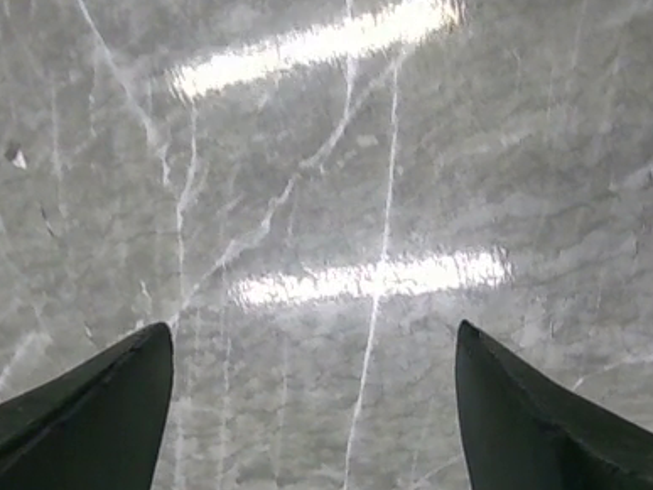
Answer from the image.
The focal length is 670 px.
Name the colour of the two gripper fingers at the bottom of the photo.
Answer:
Black
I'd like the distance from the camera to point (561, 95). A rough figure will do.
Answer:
Roughly 10 inches
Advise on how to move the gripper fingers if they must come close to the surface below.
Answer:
Lower slowly, avoid scraping it.
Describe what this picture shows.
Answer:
Two dark gripper fingers reach in over a shiny grey marble-patterned surface with pale veins and two bright streaks of reflected light.
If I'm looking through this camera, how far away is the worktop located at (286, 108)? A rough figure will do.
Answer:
Roughly 11 inches
